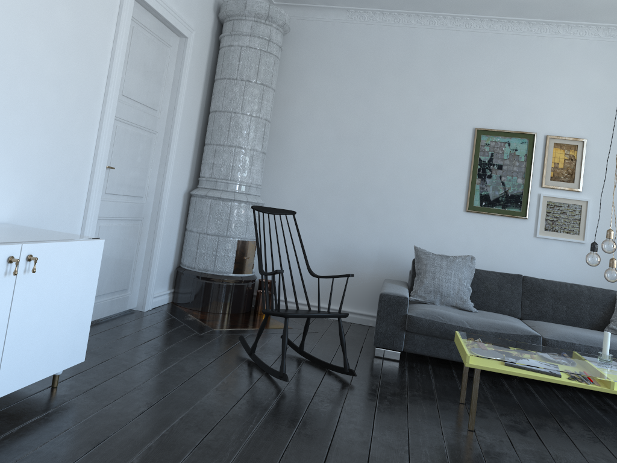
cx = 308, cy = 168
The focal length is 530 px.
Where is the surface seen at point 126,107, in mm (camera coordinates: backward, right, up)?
(-3900, -1340, 445)

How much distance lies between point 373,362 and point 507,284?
4.95 feet

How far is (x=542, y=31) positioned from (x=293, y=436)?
4379 mm

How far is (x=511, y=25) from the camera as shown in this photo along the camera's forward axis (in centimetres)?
515

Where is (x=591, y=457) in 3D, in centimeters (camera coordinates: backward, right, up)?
(-265, 141, -144)

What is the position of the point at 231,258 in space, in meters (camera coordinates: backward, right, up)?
(-4.81, -0.70, -0.82)

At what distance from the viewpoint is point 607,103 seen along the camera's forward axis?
4.95 meters

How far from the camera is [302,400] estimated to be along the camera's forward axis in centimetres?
288

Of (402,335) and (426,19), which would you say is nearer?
(402,335)

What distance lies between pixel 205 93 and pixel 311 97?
3.50 ft

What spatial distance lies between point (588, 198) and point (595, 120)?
0.74 meters

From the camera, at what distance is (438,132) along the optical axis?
5.20 meters

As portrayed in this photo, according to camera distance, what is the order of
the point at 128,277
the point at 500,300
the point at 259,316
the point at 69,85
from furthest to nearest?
the point at 259,316 → the point at 500,300 → the point at 128,277 → the point at 69,85

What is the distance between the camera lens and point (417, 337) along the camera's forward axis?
393cm

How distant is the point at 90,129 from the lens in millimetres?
3418

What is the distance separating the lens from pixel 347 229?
526 centimetres

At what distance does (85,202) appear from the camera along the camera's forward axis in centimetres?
346

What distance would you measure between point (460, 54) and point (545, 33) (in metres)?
0.82

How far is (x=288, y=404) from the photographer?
278 cm

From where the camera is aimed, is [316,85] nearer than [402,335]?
No

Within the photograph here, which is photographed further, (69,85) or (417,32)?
(417,32)

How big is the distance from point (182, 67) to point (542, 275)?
12.3 feet

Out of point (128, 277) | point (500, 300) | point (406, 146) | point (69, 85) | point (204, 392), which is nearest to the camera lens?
point (204, 392)
